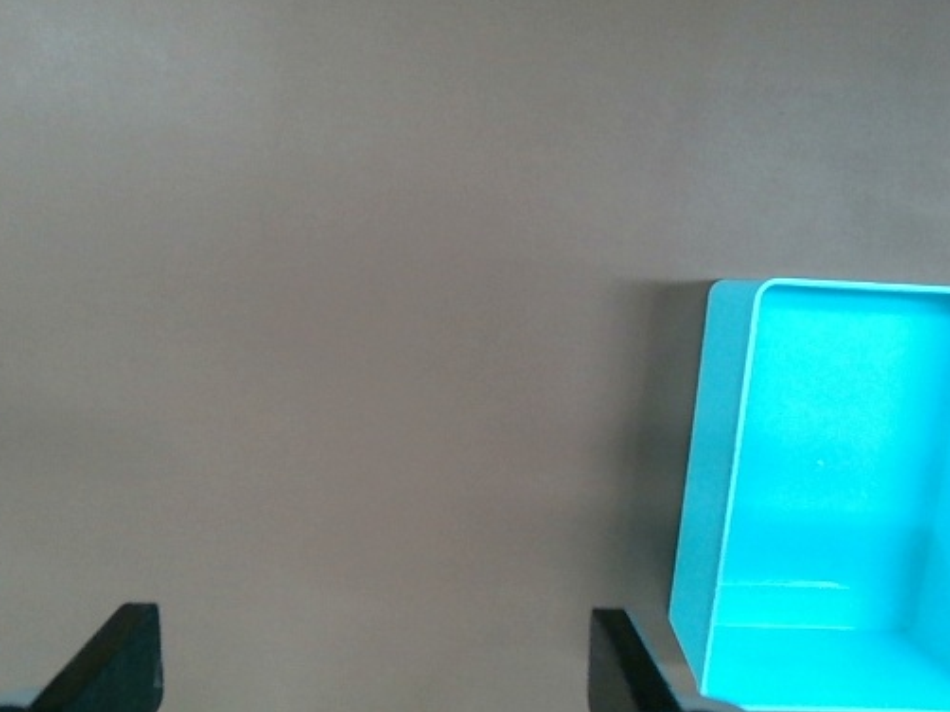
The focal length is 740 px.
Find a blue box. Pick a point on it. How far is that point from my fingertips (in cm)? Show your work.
Where the fingertips would meet: at (382, 622), depth ≈ 16.4 cm
Blue box: at (852, 570), depth ≈ 63.0 cm
Forward = object depth - fingertip depth = 63.0 - 16.4 = 46.6 cm
Right of the fingertips ≈ 37.7 cm
Down from the fingertips ≈ 12.7 cm
Distance = √(forward² + right² + down²) = √(46.6² + 37.7² + 12.7²) = 61.3 cm
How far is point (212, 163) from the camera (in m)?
0.547
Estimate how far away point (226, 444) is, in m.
0.592
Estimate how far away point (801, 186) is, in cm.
56.2
